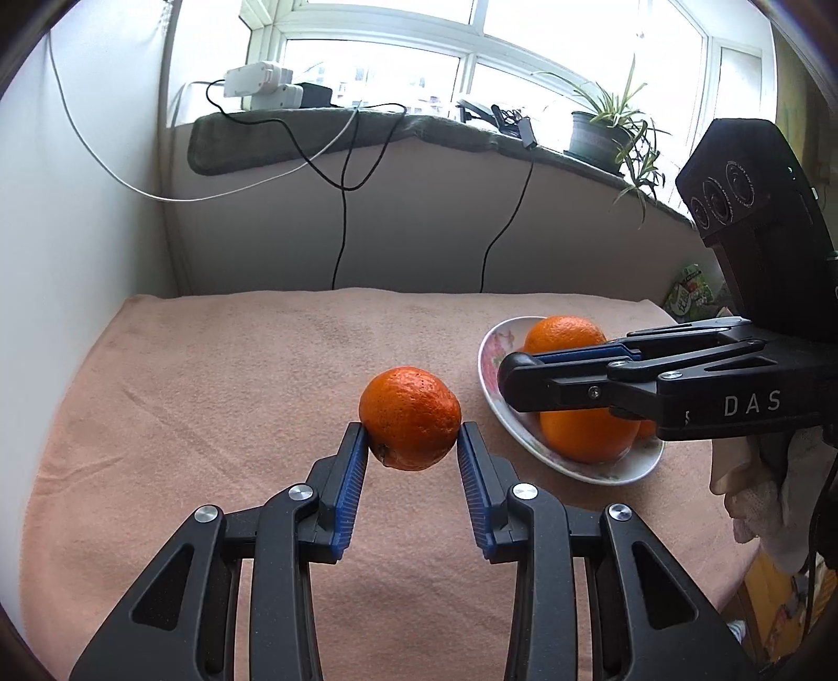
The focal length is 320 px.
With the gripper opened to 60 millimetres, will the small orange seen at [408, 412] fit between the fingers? Yes.
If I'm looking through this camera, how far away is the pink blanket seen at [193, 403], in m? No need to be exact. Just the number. 0.19
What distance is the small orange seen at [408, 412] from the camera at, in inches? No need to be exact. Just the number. 4
